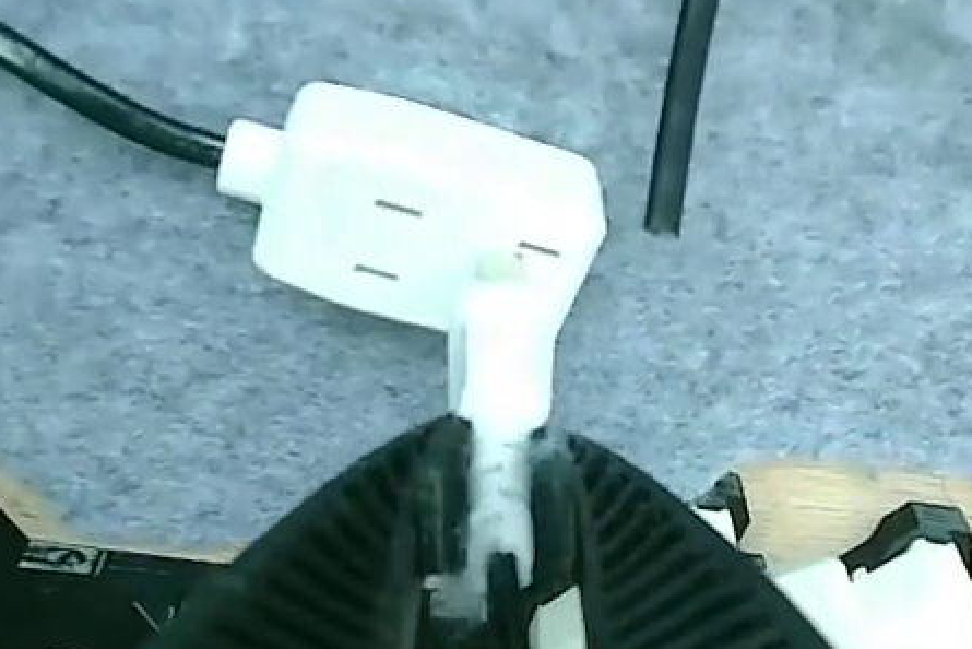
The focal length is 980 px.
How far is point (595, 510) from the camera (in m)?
0.111
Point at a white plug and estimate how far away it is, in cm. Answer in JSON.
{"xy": [385, 193], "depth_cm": 13.8}
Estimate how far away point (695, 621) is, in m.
0.093
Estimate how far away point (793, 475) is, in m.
0.205
